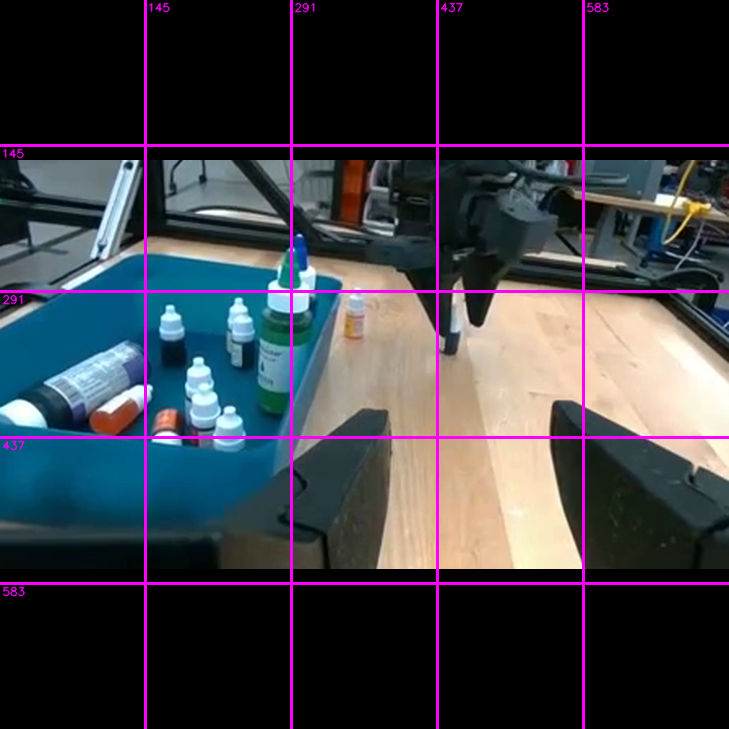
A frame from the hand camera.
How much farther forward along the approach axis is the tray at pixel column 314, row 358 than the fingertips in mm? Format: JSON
{"answer_mm": 218}

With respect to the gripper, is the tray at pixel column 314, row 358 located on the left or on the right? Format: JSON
{"answer": "left"}

